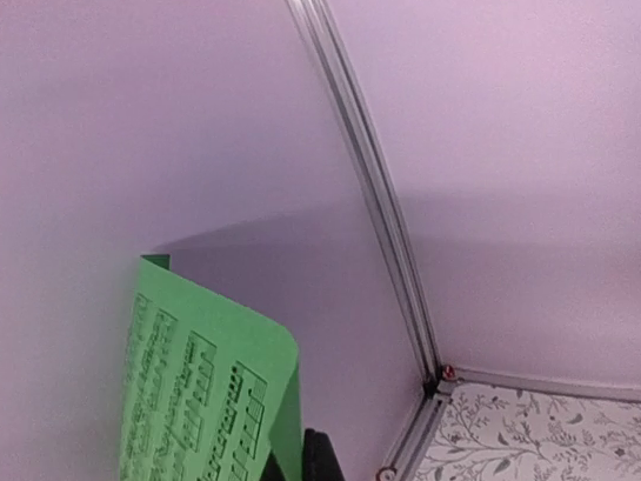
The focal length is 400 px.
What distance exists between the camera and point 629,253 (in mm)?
384

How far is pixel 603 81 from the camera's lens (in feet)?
1.009

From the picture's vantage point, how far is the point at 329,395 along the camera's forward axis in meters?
0.485

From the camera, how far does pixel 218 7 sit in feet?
1.103

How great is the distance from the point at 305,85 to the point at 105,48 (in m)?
0.240

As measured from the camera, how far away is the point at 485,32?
34.7cm

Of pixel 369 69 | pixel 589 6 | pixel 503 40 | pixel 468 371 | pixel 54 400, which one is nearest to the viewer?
pixel 54 400

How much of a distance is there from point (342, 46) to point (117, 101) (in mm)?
281

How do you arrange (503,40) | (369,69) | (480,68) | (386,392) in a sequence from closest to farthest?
(503,40), (480,68), (369,69), (386,392)

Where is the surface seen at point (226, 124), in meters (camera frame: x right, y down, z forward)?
(-0.086, -0.107, 0.351)

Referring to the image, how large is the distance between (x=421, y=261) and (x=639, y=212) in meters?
0.310

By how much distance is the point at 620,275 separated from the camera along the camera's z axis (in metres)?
0.405

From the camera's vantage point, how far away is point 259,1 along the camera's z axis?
14.92 inches

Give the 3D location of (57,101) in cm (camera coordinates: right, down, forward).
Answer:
(-18.2, -9.8, 22.6)

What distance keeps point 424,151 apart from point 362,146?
7.8cm

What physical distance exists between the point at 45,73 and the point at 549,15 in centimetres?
43.2

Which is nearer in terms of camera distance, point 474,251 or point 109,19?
point 109,19

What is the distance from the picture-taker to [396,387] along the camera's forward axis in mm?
630

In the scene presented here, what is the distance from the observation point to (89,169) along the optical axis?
9.88 inches

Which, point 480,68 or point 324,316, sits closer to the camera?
point 480,68

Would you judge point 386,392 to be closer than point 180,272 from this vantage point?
No

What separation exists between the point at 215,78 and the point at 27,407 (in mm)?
314

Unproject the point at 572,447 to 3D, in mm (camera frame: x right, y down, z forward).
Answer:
(378, 303, 461)
